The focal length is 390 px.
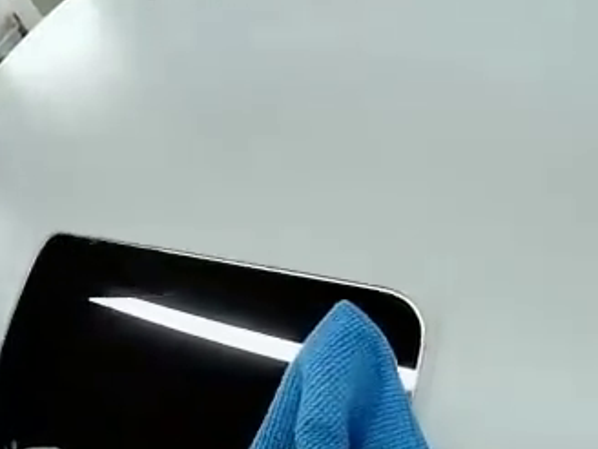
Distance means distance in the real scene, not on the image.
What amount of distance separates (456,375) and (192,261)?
123mm

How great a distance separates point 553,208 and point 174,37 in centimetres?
32.1

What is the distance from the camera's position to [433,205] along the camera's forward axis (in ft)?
0.53

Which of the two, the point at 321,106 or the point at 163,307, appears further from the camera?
the point at 321,106

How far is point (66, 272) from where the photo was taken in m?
0.19

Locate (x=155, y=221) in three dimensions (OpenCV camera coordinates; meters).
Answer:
(-0.075, -0.003, 0.191)

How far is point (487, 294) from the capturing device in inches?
5.37

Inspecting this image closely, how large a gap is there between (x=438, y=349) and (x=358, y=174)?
0.289 feet

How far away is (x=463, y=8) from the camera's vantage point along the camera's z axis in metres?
0.25

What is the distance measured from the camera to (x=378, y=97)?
8.07 inches

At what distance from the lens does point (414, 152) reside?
0.18 m

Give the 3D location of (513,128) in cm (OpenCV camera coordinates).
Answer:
(11.2, -5.5, 17.7)

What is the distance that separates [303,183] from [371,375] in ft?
0.34

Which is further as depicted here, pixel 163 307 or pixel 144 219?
pixel 144 219

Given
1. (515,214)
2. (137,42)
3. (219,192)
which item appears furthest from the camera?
(137,42)

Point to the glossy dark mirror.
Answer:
[175,395]

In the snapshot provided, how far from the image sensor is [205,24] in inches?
11.99

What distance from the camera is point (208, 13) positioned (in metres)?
0.32
